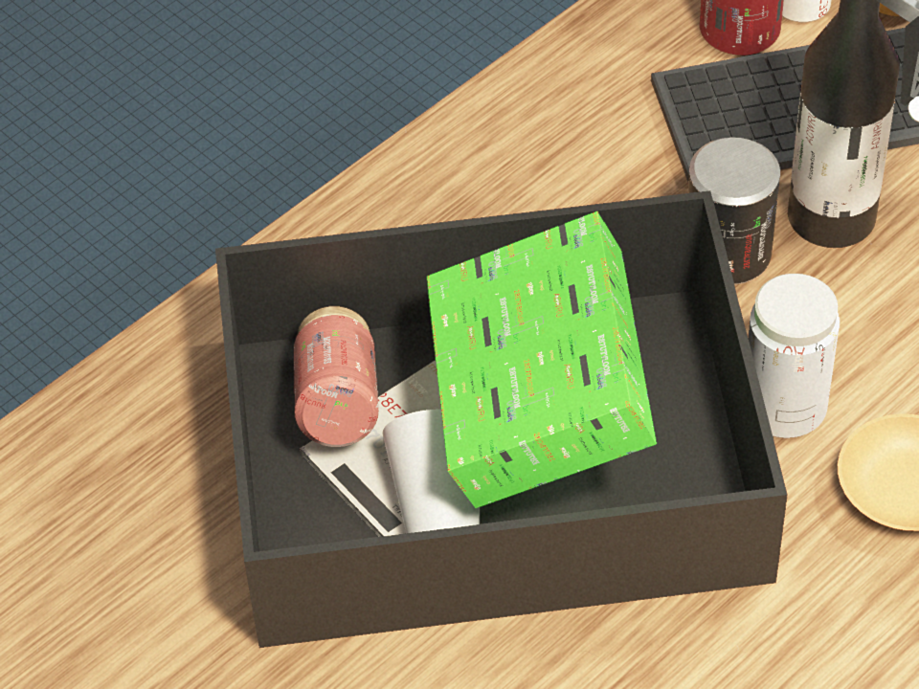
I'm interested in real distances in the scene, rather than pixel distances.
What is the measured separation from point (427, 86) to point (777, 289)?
5.032 ft

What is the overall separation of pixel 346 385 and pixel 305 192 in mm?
1388

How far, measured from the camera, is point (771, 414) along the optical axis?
2.039 metres

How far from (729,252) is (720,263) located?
0.343 feet

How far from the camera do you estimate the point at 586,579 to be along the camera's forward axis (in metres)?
1.941

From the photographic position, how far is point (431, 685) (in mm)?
1933

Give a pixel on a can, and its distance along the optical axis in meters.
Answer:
(740,200), 2.077 meters

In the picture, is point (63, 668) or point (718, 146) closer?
point (63, 668)

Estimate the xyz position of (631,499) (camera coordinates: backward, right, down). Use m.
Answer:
(-2.028, 0.136, 0.122)

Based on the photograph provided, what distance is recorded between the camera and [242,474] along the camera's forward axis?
1.911 meters

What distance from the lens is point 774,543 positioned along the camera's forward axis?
6.348ft

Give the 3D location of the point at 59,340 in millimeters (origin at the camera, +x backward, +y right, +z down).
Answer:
(-3211, -499, -5)

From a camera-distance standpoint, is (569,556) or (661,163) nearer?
(569,556)

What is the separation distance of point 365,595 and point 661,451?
0.288m

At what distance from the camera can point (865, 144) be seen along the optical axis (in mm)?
2085

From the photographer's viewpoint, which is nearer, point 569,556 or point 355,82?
point 569,556

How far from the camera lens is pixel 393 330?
213.9 cm

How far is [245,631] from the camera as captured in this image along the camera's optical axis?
77.44 inches
